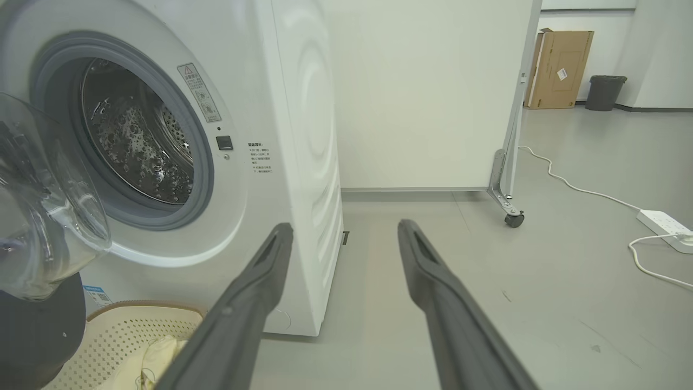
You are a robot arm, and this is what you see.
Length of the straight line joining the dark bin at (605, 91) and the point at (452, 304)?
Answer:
138.4in.
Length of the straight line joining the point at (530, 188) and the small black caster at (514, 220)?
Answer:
14.8in.
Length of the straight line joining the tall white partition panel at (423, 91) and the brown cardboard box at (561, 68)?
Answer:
95.6in.
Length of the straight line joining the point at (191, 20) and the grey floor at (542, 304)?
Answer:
34.6in.
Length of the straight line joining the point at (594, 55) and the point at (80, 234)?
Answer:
147.7in.
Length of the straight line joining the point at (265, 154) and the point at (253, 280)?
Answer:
12.7in.
